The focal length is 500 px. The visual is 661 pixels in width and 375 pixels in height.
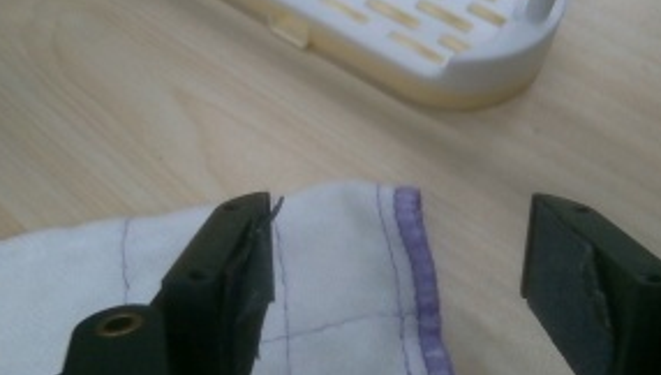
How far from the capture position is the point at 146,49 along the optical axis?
199 mm

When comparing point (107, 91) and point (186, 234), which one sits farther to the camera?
point (107, 91)

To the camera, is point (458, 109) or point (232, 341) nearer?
point (232, 341)

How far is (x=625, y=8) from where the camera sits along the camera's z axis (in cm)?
18.6

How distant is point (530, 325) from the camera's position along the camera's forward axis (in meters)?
0.14

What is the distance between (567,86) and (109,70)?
0.17 metres

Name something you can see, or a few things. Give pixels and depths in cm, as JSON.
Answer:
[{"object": "cloth", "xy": [38, 299], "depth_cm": 15.8}]

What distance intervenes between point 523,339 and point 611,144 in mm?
73

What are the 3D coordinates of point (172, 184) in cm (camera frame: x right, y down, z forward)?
(-5.3, -0.1, 17.2)

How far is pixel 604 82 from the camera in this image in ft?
0.56

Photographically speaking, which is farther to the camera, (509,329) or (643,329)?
(509,329)

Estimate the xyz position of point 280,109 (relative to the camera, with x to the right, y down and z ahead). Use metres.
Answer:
(-0.017, -0.028, 0.180)

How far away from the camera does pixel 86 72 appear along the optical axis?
7.77 inches

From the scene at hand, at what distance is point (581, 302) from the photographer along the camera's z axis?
79mm

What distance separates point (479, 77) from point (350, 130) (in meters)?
0.05

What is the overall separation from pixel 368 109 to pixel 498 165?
4.8 centimetres

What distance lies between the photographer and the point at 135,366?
5.8cm

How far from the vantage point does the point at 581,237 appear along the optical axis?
80 millimetres
